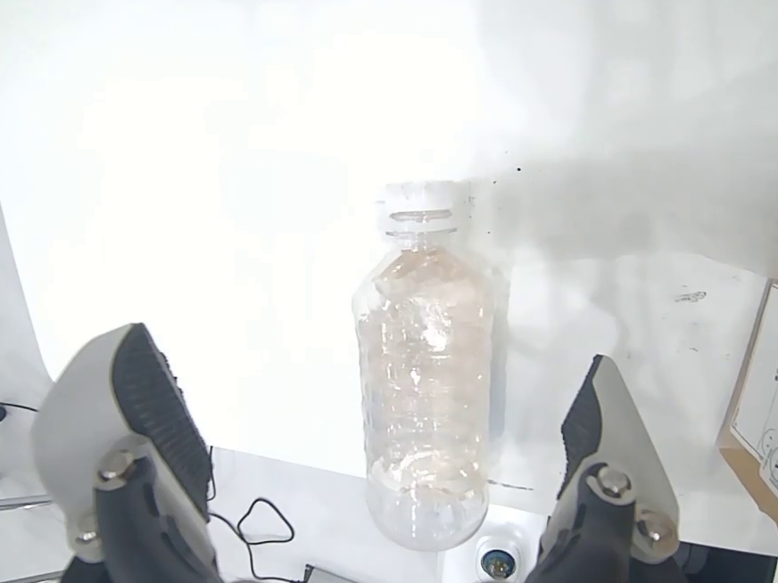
### Tell me if the bottle is wider than 30 mm. Reply YES or NO.
YES

### What's the biggest dimension of the bottle? No need to be exact.
189 mm

